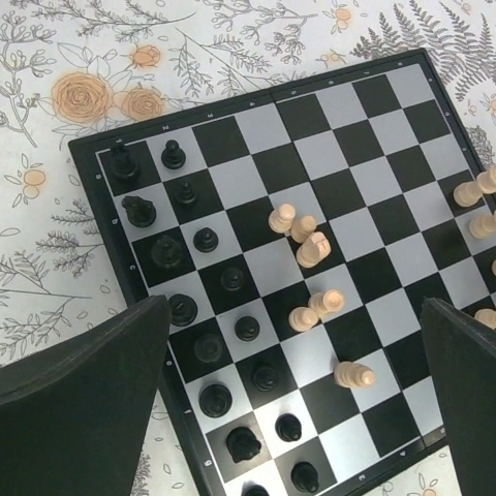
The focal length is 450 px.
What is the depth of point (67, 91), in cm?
30.6
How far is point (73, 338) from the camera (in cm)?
10.6
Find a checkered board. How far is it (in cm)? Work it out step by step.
Location: (342, 144)
Edge pixels: (257, 93), (399, 471)
Size in the image = sqrt((399 - 257)^2 + (471 - 93)^2) = 404 px
Physical size: about 27.7 cm
Distance from the camera = focal length * physical size / size in the image = 450 * 27.7 / 404 = 30.9 cm
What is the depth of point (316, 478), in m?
0.271
